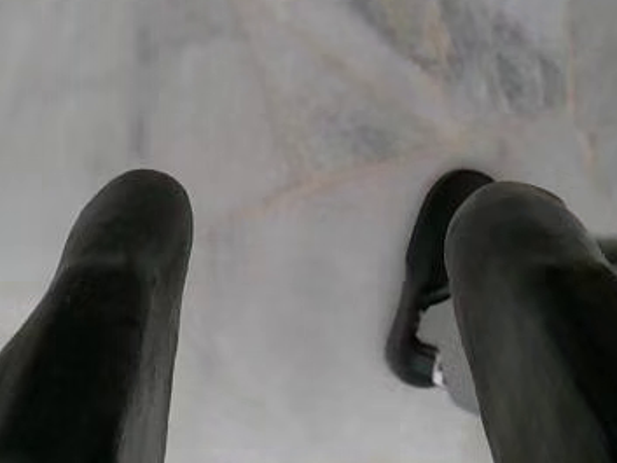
[request] From where the camera is, is point <325, 322> the more distant one compared to point <180, 285>? (yes/no)
[reply] yes
[request] Point <208, 332> — depth? No need to be exact.
[reply] Looks like 65 centimetres.
[request] distance from camera to point <404, 41>? No need to be exact.
[reply] The camera is 63 centimetres from point <404, 41>.
[request] Point <215, 201> — depth? No need to be exact.
[reply] Point <215, 201> sits about 64 centimetres away.
[request] From this vantage point, how far off is point <212, 203>? No need to be exact.
[reply] That's 64 centimetres.
[request] What's the distance from my viewpoint to point <63, 35>? No need to be exact.
[reply] Estimated at 63 centimetres.
